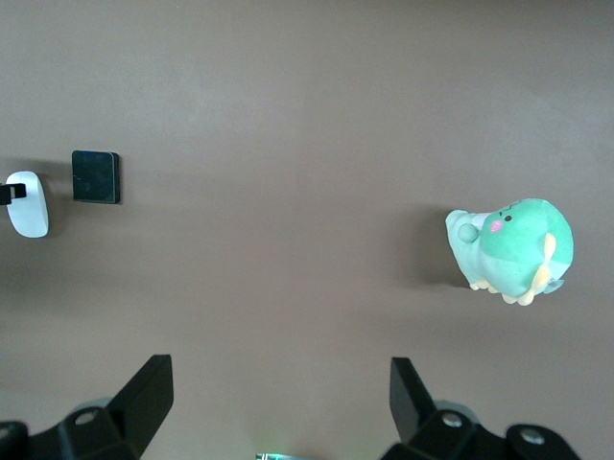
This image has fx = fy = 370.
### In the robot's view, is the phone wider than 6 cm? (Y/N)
Y

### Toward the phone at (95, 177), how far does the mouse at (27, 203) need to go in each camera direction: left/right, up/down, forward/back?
Right by 11.3 cm, then up by 4.3 cm, then forward by 0.1 cm

